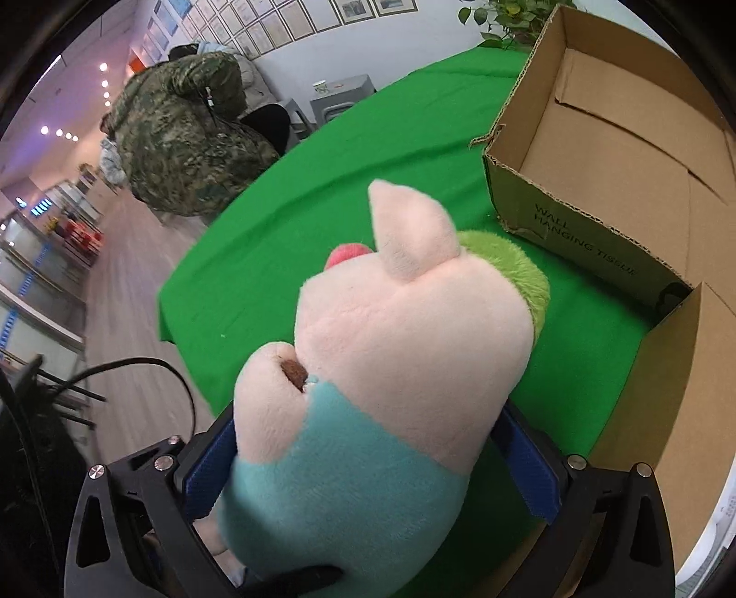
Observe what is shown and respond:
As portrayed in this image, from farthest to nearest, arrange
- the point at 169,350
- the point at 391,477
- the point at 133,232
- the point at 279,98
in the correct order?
the point at 133,232 > the point at 279,98 > the point at 169,350 > the point at 391,477

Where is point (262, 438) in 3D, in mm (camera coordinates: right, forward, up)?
(-31, 73, -35)

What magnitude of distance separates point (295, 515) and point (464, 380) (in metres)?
0.064

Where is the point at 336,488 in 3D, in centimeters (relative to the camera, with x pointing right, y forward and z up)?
(-0.9, 6.9, -4.7)

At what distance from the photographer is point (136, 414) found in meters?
1.363

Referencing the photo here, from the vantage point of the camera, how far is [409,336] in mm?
77

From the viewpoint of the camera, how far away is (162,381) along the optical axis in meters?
1.378

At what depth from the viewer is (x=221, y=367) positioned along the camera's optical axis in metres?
0.261

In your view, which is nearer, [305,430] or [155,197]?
[305,430]

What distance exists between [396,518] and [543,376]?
16.1 centimetres

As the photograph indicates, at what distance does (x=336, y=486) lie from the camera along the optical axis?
6.9 centimetres

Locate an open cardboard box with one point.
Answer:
[621, 151]

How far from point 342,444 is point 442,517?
45 mm

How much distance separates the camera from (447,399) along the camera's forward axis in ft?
0.253

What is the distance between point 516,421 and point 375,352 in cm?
6.1

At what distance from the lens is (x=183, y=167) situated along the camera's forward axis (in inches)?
31.52

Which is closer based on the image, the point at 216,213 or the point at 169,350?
the point at 216,213

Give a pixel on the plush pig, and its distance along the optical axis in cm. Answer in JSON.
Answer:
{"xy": [391, 368], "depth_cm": 7.6}

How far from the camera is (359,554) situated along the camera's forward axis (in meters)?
0.063

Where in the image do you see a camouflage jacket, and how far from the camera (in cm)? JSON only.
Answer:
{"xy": [184, 138], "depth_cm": 72.8}
